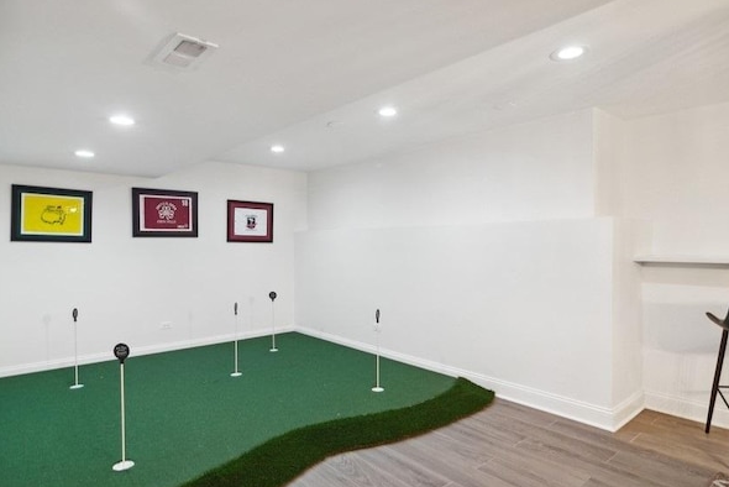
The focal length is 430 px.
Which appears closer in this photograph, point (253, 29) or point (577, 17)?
point (253, 29)

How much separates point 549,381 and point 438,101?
2538 millimetres

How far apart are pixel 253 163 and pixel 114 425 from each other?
3.80 metres

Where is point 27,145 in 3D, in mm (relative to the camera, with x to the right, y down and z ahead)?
(-2848, -830, 3612)

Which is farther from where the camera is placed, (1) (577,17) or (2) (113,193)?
(2) (113,193)

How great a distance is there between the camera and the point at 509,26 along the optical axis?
5.75ft

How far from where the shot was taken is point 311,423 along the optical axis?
10.7 feet

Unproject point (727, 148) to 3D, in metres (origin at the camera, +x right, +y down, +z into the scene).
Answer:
(2.83, -0.74, 3.35)

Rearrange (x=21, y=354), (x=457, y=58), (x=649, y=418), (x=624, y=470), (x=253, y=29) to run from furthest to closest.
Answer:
(x=21, y=354) → (x=649, y=418) → (x=624, y=470) → (x=457, y=58) → (x=253, y=29)

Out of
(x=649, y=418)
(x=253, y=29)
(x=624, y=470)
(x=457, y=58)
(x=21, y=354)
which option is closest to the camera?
(x=253, y=29)

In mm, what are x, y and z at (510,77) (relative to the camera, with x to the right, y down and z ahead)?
(973, -1104, 2854)

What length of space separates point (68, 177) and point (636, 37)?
541 cm

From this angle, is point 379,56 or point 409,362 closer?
point 379,56

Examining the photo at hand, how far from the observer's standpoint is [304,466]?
9.04 ft

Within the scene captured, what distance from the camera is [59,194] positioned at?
15.5 feet

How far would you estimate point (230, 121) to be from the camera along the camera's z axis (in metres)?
3.03

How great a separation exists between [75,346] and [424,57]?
472cm

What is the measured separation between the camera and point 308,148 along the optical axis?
200 inches

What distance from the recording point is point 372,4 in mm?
1566

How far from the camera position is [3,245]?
14.5 ft

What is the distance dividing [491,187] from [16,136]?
407 centimetres

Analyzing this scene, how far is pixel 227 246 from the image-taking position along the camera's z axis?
599 centimetres

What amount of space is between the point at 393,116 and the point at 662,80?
1962 millimetres
